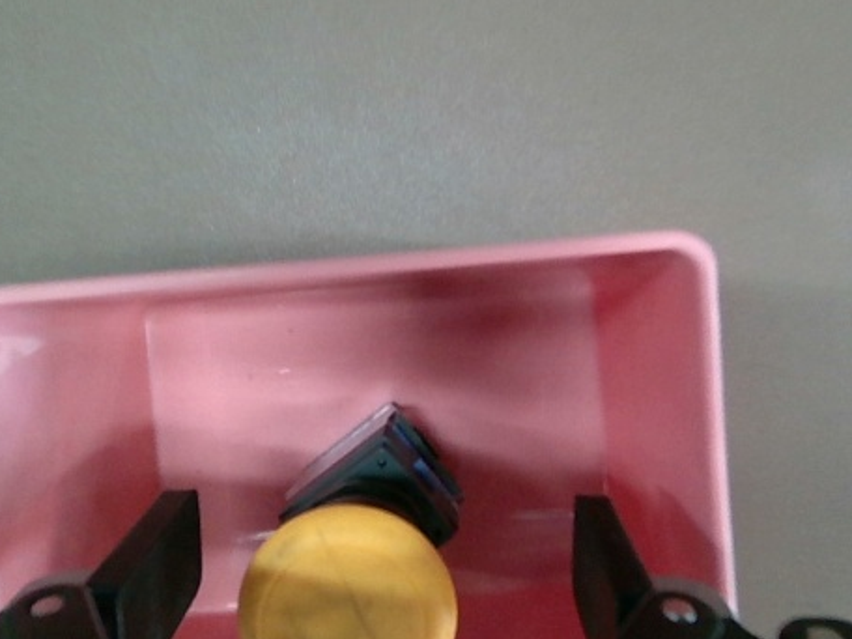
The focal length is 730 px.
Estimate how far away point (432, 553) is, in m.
0.129
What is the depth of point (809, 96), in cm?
20.3
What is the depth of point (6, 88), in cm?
20.1
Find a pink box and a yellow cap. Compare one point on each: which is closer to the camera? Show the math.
Pink box: at (557, 367), depth ≈ 20.3 cm
Yellow cap: at (346, 595), depth ≈ 12.5 cm
Depths: 12.5 < 20.3
Answer: yellow cap
